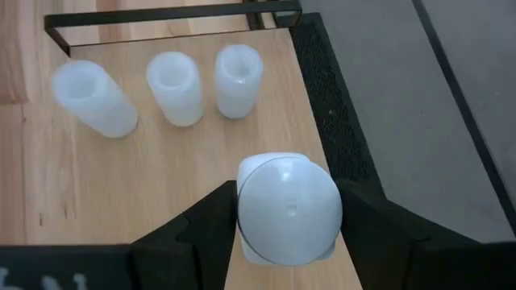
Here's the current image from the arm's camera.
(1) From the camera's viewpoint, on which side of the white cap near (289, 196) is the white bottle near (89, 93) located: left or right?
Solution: left
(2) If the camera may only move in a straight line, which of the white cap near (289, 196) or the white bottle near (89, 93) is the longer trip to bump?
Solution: the white bottle
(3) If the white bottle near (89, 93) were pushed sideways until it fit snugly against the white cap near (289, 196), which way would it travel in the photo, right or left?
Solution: right
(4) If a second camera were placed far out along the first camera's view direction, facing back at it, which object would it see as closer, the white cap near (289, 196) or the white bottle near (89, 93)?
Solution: the white bottle
